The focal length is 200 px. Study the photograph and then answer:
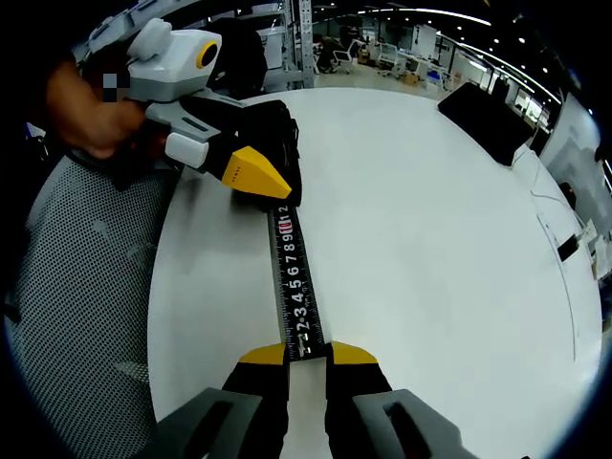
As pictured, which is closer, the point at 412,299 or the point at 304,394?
the point at 304,394

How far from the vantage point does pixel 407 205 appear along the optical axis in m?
0.19

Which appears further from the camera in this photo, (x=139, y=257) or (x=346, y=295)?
(x=139, y=257)

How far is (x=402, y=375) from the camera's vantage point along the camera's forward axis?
11.1cm

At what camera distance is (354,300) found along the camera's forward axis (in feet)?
0.47

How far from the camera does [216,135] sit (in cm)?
11.9

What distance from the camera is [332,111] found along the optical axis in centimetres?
30.1

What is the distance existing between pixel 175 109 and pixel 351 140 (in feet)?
0.71

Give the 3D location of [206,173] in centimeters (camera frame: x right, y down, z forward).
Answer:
(-13.3, -9.0, 23.0)

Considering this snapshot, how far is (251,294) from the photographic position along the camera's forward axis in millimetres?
149

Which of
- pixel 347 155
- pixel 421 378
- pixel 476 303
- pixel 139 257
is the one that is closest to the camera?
pixel 421 378

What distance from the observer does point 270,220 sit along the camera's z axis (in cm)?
17.6

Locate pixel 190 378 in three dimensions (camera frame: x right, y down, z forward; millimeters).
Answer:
(-92, 107, 112)

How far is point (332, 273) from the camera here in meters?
0.15

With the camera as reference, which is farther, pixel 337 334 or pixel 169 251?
pixel 169 251

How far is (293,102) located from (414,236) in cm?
34.6

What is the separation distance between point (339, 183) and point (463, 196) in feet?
0.53

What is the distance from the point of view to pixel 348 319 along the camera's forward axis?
13.6 cm

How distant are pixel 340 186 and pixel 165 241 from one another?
19.6 cm

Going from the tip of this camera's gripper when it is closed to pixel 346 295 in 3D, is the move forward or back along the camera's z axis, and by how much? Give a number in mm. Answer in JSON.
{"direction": "forward", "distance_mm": 20}

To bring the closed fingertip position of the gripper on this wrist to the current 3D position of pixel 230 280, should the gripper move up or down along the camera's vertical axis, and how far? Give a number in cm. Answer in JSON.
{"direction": "up", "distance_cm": 3.0}

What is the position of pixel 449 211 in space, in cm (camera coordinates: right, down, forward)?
(15.7, -3.4, 18.2)

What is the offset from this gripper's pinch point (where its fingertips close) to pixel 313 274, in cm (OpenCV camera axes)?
(0.0, -3.6, 3.0)

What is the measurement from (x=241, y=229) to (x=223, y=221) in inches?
0.95

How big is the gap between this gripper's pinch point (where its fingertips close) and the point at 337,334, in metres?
0.02

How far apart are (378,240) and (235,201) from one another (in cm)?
14.6

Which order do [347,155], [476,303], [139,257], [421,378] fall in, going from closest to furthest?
[421,378] → [476,303] → [139,257] → [347,155]
